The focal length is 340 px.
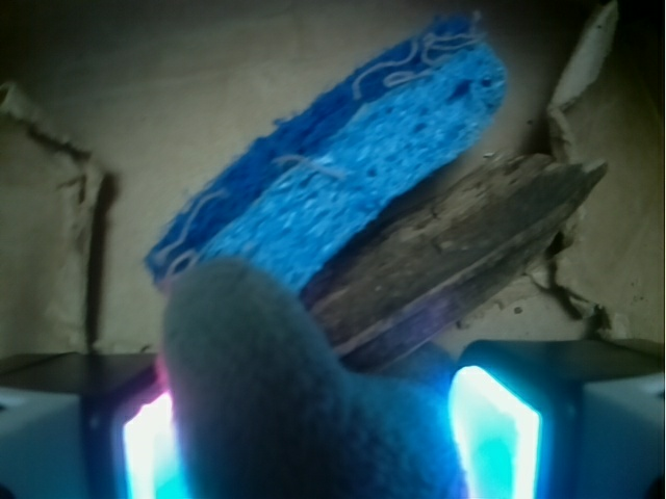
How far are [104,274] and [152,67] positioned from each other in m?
0.048

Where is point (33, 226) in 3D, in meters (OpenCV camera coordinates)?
(-0.059, -0.006, 0.068)

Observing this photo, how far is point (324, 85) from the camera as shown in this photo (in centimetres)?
7.8

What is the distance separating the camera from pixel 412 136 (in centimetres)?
6.3

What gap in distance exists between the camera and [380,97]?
6.3cm

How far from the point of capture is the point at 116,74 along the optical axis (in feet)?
0.245

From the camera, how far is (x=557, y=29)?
85 mm

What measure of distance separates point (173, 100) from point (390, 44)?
0.174 ft

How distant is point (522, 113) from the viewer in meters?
0.080

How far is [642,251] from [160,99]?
12.0cm

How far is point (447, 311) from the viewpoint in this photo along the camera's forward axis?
0.067 m

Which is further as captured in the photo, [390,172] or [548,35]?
[548,35]

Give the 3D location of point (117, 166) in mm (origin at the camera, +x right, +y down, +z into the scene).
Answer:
(-42, -19, 71)

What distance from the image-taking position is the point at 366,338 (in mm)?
65

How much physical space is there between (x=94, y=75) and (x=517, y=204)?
0.317 feet

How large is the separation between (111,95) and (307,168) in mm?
50

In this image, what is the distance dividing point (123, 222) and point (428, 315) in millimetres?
64

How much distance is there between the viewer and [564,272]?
0.074 metres

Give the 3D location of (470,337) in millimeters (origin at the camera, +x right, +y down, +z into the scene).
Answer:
(33, 18, 72)
